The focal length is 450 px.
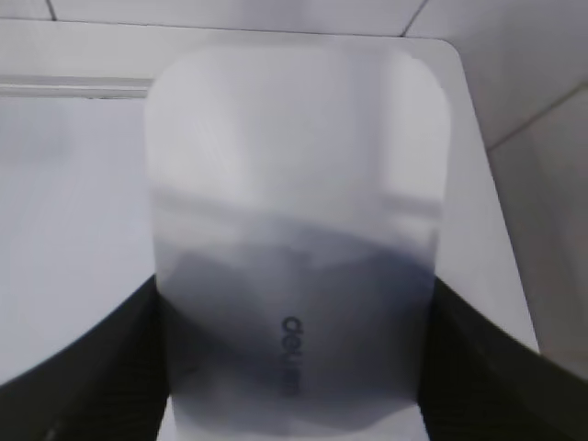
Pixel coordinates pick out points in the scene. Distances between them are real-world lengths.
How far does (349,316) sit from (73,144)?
15.98 inches

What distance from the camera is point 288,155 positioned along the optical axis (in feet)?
0.293

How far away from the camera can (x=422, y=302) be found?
10.2 cm

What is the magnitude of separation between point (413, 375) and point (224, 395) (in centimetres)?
4.4

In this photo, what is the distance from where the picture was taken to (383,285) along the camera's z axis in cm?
9.7

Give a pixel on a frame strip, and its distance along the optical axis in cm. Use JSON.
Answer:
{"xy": [73, 89], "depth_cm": 45.0}

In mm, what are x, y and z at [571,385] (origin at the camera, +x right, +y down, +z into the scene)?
(42, 28, 70)

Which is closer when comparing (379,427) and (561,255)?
(379,427)

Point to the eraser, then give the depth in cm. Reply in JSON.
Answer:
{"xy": [294, 230], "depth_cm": 9.3}

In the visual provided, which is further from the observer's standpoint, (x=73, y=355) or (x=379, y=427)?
(x=379, y=427)

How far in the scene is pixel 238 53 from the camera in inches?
3.35

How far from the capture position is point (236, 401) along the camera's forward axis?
0.106 meters

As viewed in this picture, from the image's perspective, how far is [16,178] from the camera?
40.8 centimetres

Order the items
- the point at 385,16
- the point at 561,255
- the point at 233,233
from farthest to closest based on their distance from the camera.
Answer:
the point at 561,255, the point at 385,16, the point at 233,233

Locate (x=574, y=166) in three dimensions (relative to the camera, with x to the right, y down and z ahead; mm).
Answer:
(419, -56, 685)

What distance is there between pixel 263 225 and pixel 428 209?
0.112ft

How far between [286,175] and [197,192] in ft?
0.060

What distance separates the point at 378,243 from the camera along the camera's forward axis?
95 millimetres

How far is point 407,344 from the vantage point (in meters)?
0.103
